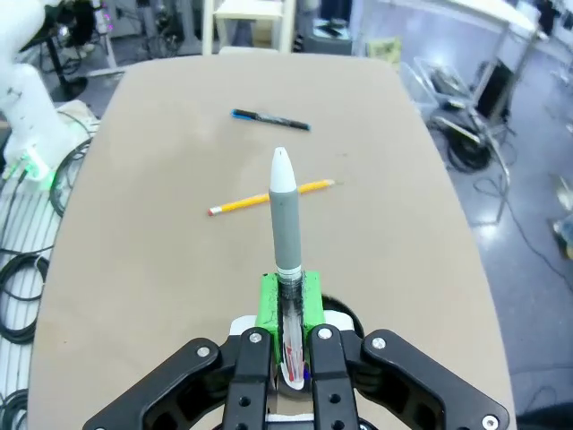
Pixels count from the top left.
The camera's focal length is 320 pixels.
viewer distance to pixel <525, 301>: 130.1 cm
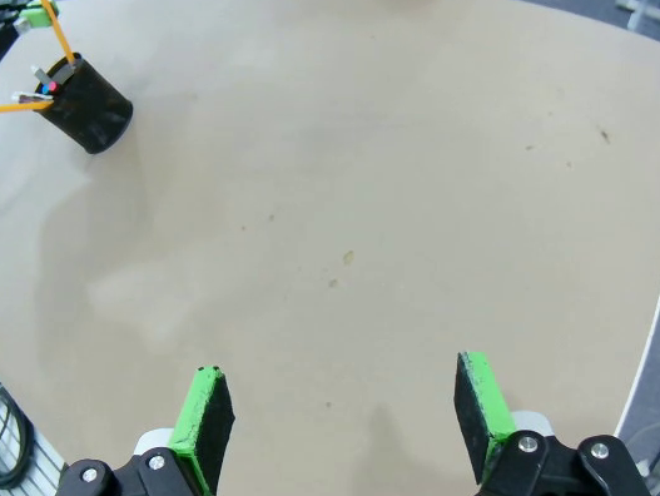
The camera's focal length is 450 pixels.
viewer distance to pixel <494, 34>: 37.5 cm
